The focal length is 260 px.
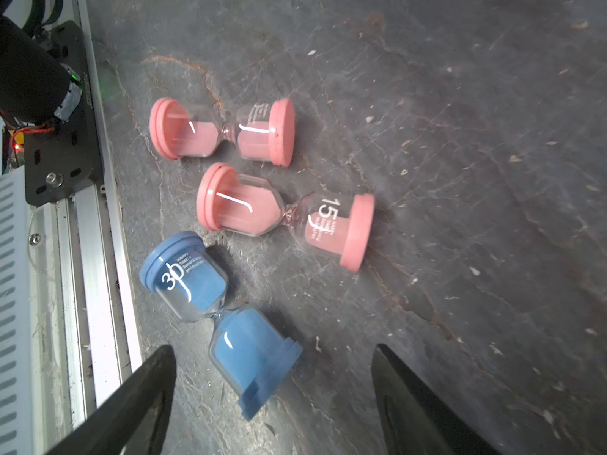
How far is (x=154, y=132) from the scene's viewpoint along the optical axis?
0.169 metres

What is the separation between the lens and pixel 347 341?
0.531 ft

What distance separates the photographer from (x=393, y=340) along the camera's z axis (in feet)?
0.527

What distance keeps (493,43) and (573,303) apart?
175mm

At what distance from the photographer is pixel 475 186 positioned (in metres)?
0.180

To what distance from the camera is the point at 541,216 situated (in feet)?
0.565

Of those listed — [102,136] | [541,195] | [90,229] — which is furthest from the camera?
[102,136]

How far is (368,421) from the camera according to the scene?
0.151 metres

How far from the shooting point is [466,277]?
0.167m

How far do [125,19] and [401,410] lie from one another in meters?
0.394

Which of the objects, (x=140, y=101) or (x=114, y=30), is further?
(x=114, y=30)

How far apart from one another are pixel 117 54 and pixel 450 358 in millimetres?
378

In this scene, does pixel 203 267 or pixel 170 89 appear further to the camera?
pixel 170 89

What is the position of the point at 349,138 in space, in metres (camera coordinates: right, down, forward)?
(0.034, -0.063, 0.197)

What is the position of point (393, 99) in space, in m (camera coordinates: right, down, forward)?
(0.067, -0.092, 0.202)

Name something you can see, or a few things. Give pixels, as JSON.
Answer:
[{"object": "blue hourglass", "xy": [219, 319]}]

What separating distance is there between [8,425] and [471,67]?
16.38 inches

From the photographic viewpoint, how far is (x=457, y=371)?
0.155 meters
